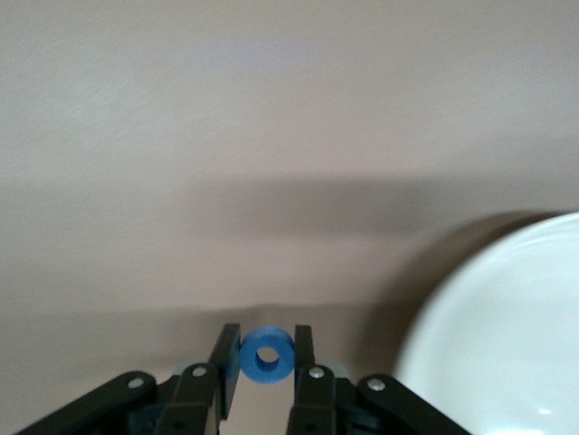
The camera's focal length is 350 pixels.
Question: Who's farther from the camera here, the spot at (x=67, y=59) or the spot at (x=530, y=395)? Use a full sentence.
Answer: Of the spot at (x=67, y=59) and the spot at (x=530, y=395), the more remote from the camera is the spot at (x=530, y=395).

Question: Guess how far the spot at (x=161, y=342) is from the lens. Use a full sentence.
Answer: From the look of it, the spot at (x=161, y=342) is 7.6 inches from the camera.

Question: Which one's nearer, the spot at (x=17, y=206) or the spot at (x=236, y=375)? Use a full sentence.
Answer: From the camera's viewpoint, the closer of the spot at (x=17, y=206) and the spot at (x=236, y=375) is the spot at (x=236, y=375).

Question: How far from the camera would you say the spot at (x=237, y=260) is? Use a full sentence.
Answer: In this image, the depth of the spot at (x=237, y=260) is roughly 7.4 inches.

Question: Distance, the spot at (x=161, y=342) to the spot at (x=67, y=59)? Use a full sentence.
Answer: The distance separating the spot at (x=161, y=342) and the spot at (x=67, y=59) is roughly 6.0 inches.

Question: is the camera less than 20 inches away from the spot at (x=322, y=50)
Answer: yes

